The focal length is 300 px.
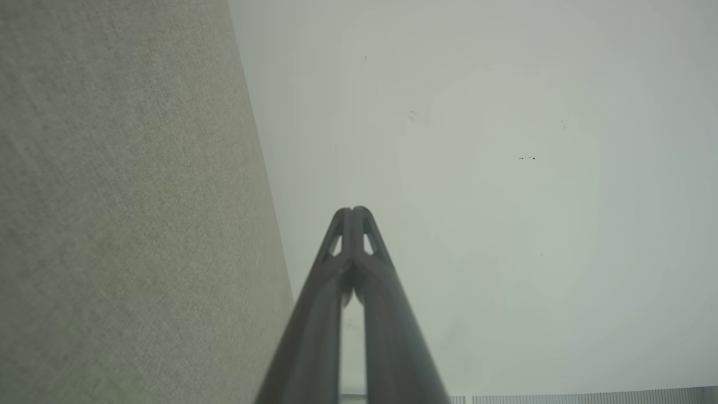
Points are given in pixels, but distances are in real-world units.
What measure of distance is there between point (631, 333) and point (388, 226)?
0.805 meters

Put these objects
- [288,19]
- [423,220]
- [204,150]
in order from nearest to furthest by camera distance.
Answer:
1. [204,150]
2. [288,19]
3. [423,220]

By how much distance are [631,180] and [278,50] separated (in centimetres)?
73.6

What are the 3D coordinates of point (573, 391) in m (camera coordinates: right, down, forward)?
(0.731, 0.649, 0.968)

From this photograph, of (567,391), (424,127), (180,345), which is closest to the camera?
(180,345)

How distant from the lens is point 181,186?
21.7cm

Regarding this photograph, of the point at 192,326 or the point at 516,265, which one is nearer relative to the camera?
the point at 192,326

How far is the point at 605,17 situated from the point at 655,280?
675mm

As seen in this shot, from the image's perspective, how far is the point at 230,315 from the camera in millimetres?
288

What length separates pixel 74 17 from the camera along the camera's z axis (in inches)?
5.31

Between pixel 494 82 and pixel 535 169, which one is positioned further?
pixel 535 169

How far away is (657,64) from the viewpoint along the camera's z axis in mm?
458

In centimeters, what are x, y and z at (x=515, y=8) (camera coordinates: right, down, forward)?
(25.0, -31.1, 45.2)

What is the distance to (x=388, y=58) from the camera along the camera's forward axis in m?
0.507

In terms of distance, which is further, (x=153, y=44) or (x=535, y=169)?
(x=535, y=169)

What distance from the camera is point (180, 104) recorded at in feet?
0.704

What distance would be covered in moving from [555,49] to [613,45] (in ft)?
0.301

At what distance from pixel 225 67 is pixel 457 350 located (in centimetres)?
95.7

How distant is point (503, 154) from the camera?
22.81 inches

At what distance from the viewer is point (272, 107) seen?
558mm

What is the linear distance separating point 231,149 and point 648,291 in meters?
1.031

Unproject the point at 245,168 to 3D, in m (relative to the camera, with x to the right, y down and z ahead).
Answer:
(-0.124, -0.037, 0.324)

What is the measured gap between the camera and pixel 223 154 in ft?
0.906
